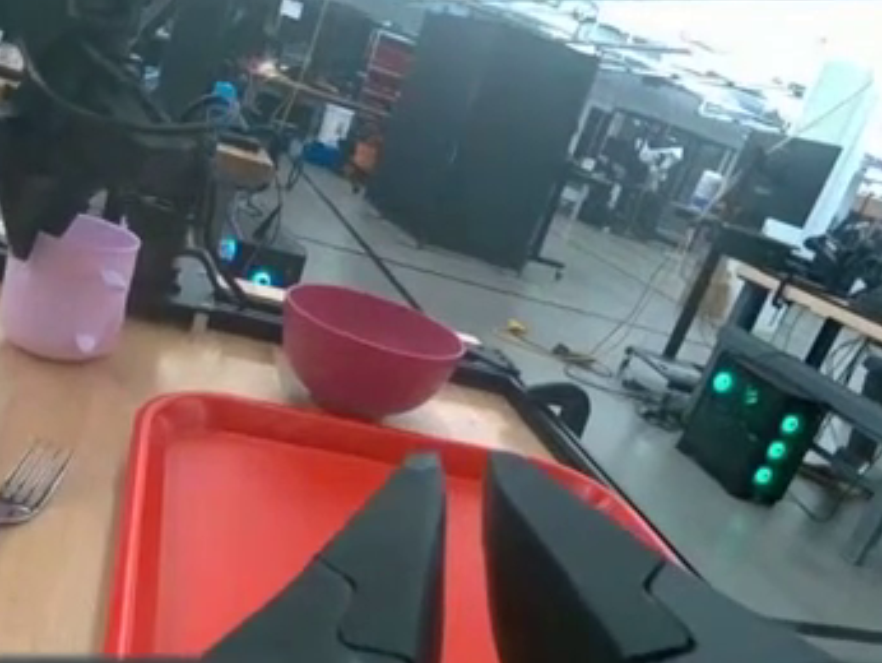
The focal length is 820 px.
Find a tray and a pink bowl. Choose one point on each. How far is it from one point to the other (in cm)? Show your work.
Tray: at (251, 478), depth: about 51.5 cm
Pink bowl: at (375, 355), depth: about 61.8 cm
Gap across the image: about 11.0 cm
Depth gap = 61.8 - 51.5 = 10.3 cm
Distance = sqrt(gap across the image^2 + depth gap^2) = sqrt(11.0^2 + 10.3^2) = 15.1 cm
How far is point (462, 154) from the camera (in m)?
5.624
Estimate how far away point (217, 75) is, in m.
0.687
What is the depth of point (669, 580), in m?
0.075
